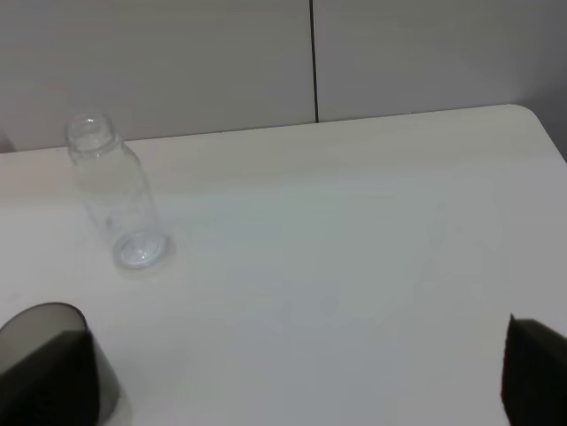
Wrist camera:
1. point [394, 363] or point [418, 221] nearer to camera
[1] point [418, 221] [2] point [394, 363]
2
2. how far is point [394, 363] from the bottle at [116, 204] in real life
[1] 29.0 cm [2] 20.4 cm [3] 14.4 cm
1
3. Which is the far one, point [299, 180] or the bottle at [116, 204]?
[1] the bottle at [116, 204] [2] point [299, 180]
2
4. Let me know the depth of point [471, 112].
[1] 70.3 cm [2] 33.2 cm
1
